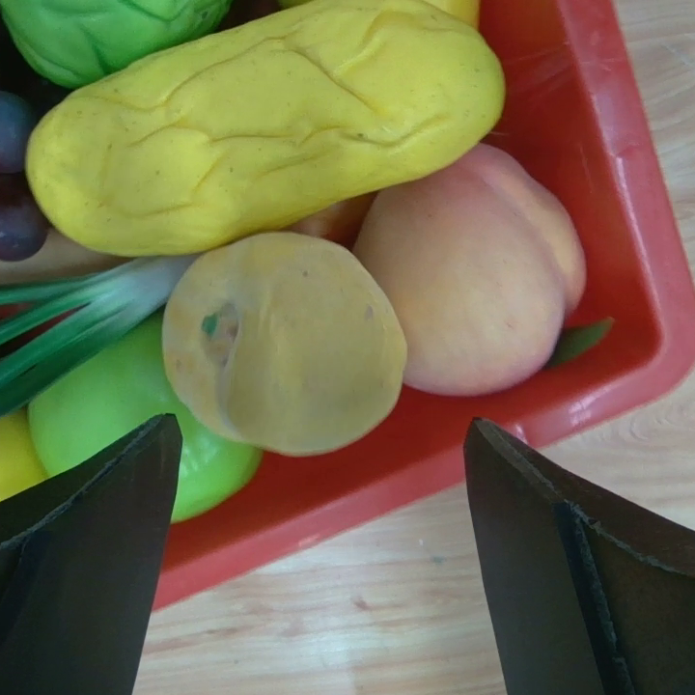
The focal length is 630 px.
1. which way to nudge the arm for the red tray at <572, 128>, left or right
Right.
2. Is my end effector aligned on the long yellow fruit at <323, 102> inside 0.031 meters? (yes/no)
No.
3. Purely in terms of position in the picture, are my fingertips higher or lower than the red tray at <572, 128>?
Lower.
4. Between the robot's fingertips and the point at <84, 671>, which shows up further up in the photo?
The robot's fingertips.
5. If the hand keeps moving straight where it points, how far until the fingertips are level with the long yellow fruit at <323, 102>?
Approx. 0.052 meters.
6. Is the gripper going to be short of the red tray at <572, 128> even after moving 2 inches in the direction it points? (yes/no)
Yes.
